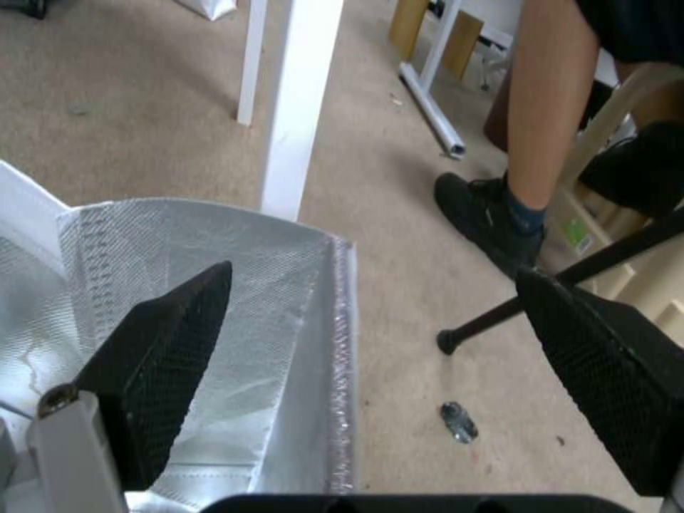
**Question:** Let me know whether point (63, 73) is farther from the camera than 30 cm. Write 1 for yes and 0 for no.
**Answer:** 1

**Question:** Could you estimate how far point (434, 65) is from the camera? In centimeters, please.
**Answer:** 120.3 cm

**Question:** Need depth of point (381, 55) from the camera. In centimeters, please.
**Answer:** 148.1 cm

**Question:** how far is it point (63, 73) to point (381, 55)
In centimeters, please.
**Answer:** 115.4 cm

